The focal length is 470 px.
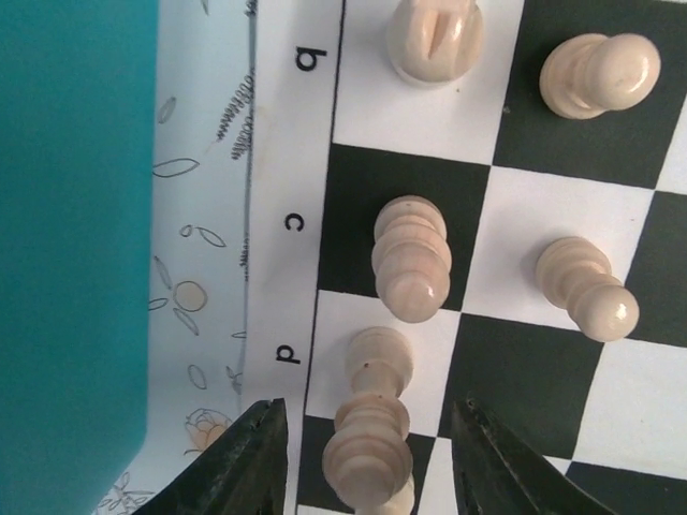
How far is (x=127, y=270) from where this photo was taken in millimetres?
115

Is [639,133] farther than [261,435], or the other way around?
[639,133]

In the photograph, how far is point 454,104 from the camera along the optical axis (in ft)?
0.334

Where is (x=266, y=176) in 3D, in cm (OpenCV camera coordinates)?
(-1.8, -2.0, 11.3)

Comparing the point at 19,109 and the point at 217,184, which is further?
the point at 217,184

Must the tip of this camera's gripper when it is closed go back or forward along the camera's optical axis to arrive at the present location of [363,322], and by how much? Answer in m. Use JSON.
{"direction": "forward", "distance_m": 0.027}

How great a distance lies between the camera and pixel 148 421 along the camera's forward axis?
0.144m

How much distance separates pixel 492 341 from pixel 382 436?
4.7 cm

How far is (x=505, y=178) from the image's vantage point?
0.105 metres

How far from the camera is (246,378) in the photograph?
13.2cm

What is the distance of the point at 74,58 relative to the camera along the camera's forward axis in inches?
3.26

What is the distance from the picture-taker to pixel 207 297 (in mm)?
127

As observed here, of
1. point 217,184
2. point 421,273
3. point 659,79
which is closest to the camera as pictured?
point 421,273

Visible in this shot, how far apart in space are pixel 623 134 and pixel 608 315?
42 millimetres

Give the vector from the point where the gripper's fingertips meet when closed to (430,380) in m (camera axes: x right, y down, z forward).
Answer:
(0.018, -0.001, 0.029)

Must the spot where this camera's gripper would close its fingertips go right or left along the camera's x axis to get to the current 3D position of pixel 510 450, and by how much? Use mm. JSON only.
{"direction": "right", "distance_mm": 19}

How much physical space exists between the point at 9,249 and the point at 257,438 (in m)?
0.051

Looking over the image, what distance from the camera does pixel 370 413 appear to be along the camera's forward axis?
0.300 ft

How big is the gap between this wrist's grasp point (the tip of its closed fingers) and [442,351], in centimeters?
3.5

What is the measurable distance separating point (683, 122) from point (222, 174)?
0.105m

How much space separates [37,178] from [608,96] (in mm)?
96

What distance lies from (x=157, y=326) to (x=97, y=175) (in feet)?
0.170

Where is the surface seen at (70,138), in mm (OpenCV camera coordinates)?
(-50, -22, 86)

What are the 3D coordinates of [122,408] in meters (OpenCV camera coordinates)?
(-0.060, 0.041, 0.127)

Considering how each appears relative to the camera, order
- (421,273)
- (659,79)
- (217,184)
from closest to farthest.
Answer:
(421,273) → (659,79) → (217,184)

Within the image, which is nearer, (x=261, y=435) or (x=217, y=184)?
(x=261, y=435)

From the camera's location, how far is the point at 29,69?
74mm
